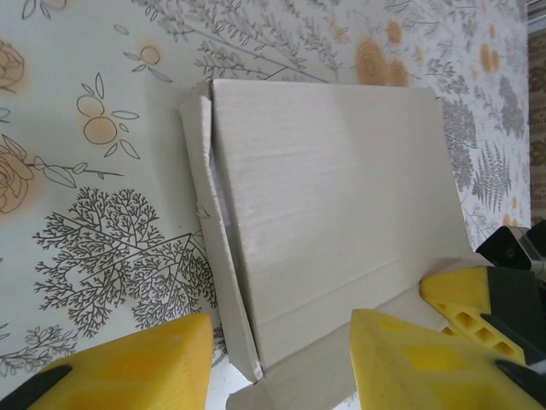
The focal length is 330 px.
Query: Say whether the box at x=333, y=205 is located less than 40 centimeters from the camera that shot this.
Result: Yes.
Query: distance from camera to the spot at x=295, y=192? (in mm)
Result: 158 millimeters.
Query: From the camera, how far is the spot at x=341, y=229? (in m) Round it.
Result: 0.18 meters.
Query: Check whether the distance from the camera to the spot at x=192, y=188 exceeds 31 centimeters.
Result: No.
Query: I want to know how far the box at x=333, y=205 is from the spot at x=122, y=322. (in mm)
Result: 112 millimeters.
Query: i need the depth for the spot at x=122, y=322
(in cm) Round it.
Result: 14 centimeters.
